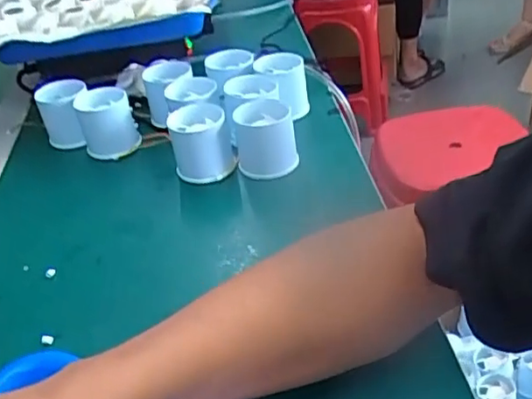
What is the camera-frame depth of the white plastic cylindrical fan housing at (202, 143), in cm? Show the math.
Opposite edges: (191, 104), (210, 184)
True size across the line of sight ≈ 7.7 cm
Apparent size = √((210 − 191)² + (184 − 104)²) = 82 px
Focal length ≈ 580 px
Depth = focal length × true size ÷ apparent size = 580 × 7.7 ÷ 82 = 54.5 cm
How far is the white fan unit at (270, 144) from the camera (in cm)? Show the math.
Opposite edges: (265, 98), (265, 180)
True size across the line of sight ≈ 7.5 cm
Apparent size = 180 − 98 = 82 px
Depth = focal length × true size ÷ apparent size = 580 × 7.5 ÷ 82 = 53.0 cm
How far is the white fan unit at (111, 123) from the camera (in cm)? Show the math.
Opposite edges: (96, 88), (118, 159)
True size across the line of sight ≈ 7.7 cm
Apparent size = √((118 − 96)² + (159 − 88)²) = 74 px
Depth = focal length × true size ÷ apparent size = 580 × 7.7 ÷ 74 = 60.4 cm
